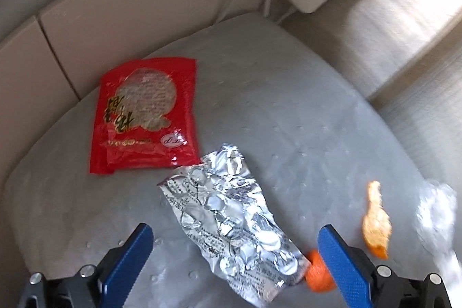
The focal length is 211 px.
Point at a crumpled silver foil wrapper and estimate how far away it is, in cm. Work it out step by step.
Position in the image: (231, 223)
Opposite edges: (200, 253), (269, 210)
Span in pixels = √((269 - 200)² + (253 - 210)²) = 81 px
Real span ≈ 5.5 cm
Distance from the camera = focal length × real span / span in pixels = 211 × 5.5 / 81 = 14.3 cm
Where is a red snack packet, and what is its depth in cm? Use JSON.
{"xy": [143, 116], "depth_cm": 15.3}
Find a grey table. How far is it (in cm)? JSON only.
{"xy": [307, 120], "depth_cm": 19.7}
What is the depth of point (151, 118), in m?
0.154
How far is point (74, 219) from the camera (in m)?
0.126
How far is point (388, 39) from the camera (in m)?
0.201
